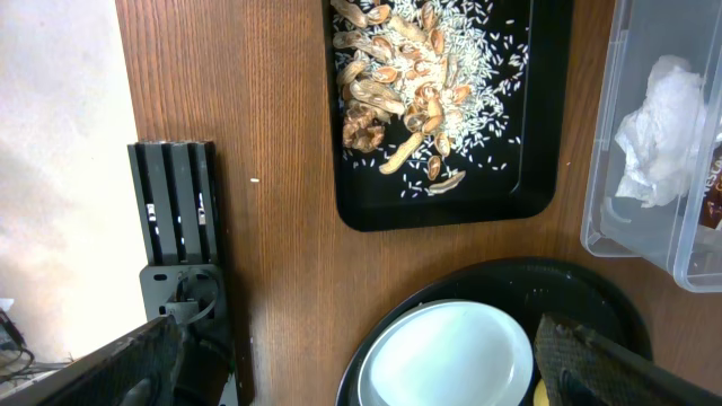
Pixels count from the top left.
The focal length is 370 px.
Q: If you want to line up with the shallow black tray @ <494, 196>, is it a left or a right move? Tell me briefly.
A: Easy: right.
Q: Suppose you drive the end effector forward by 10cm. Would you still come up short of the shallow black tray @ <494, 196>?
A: Yep.
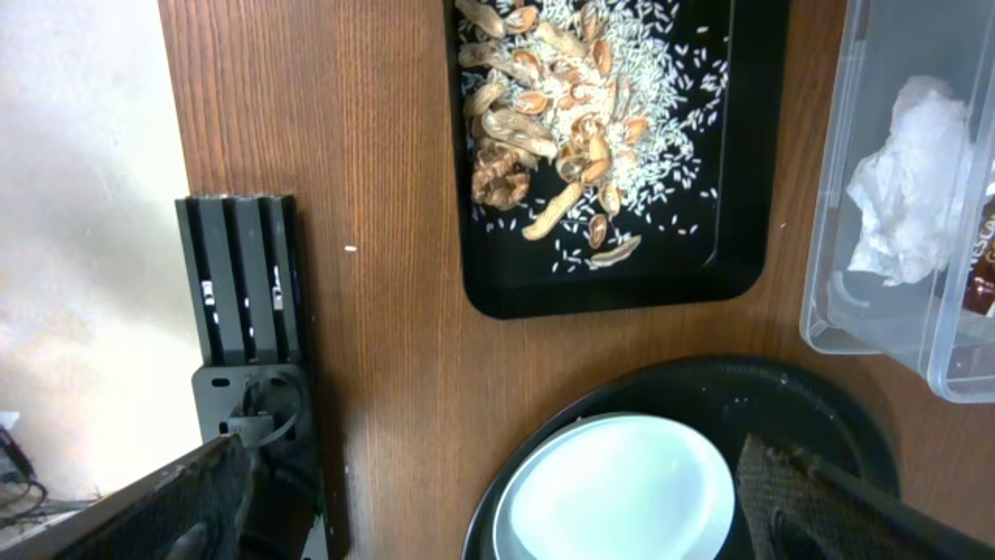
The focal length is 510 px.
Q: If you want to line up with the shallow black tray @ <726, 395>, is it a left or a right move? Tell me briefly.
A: Easy: right.
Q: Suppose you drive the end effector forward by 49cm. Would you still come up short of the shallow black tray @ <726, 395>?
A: Nope.
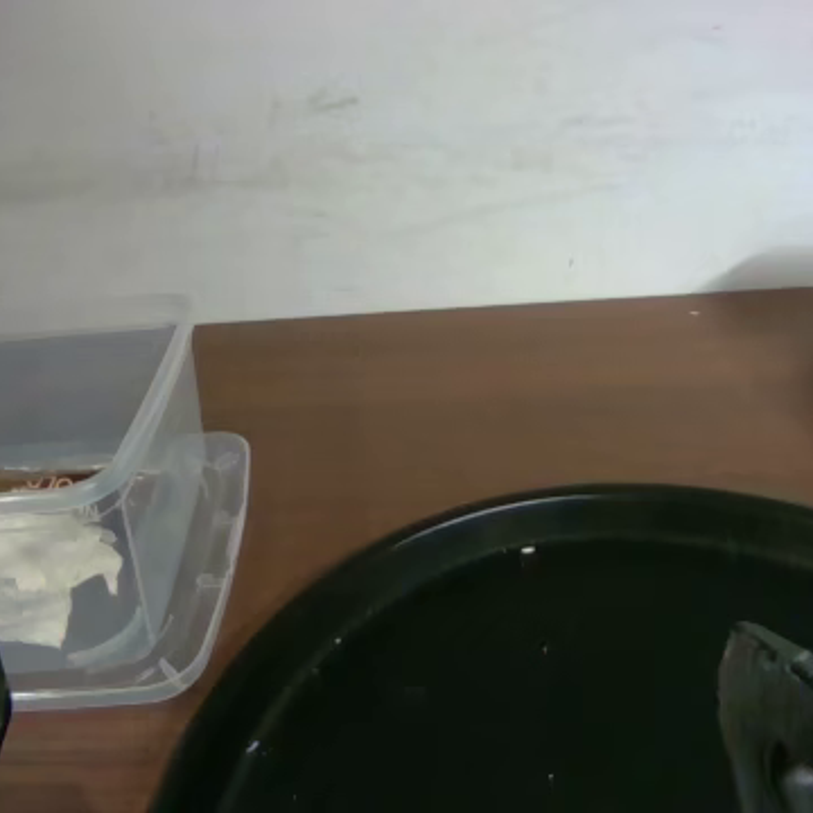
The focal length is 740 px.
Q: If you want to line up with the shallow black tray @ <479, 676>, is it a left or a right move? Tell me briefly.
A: Easy: right.
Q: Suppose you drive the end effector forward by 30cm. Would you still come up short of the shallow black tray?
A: Nope.
